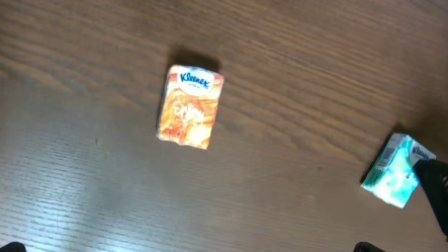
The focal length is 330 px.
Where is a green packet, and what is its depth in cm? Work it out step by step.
Position in the image: (390, 182)
Edge pixels: (380, 199), (416, 141)
Size in the image = sqrt((416 - 380)^2 + (199 - 141)^2) = 68 px
Actual size: about 7.9 cm
Depth = focal length * actual size / size in the image = 330 * 7.9 / 68 = 38.3 cm
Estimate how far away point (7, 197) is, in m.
0.326
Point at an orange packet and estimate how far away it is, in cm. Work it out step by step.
Position in the image: (195, 84)
Edge pixels: (180, 144), (198, 67)
Size in the image = sqrt((198 - 180)^2 + (144 - 67)^2) = 79 px
Actual size: about 7.5 cm
Depth = focal length * actual size / size in the image = 330 * 7.5 / 79 = 31.3 cm
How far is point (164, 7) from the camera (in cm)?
32.3
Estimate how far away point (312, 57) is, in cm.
36.2
